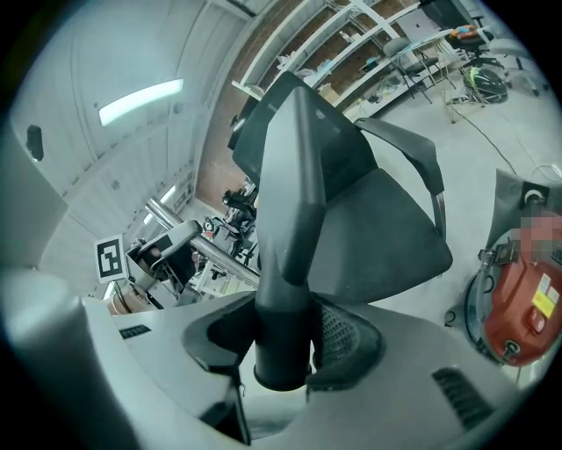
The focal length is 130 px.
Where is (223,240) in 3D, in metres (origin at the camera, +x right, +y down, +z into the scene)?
(-1.157, 0.251, 2.457)

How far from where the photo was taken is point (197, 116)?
2.504 meters

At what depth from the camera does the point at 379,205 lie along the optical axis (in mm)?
390

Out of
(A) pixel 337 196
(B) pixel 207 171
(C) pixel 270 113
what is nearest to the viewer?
(C) pixel 270 113

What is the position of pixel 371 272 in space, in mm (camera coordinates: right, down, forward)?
(246, 127, 322)

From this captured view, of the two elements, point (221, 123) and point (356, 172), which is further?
point (221, 123)

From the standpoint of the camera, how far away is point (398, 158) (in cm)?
100.4

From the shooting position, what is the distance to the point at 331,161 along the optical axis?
477 millimetres

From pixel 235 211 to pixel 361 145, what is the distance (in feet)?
13.910

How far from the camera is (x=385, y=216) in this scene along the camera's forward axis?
35.3 centimetres

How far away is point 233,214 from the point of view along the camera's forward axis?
13.660 feet

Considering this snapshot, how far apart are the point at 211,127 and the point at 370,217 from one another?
417.1 cm

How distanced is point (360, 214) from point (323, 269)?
0.807 feet

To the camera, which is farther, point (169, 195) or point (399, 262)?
point (169, 195)

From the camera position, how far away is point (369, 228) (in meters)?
0.390

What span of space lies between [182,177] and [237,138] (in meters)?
2.604

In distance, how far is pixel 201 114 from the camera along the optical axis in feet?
8.086

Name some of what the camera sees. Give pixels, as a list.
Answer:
- nozzle (294, 203)
- vacuum cleaner (518, 303)
